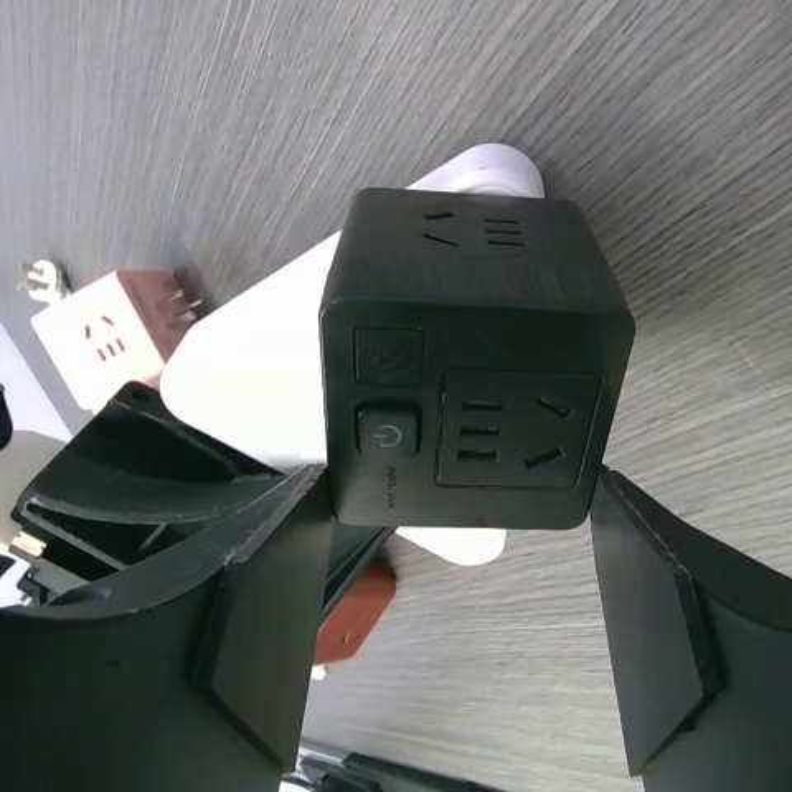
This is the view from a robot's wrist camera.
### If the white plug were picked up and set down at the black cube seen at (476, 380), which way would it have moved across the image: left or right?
right

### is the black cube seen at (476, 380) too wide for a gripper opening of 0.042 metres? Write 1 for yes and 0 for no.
1

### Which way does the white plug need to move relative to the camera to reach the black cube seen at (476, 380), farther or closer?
closer

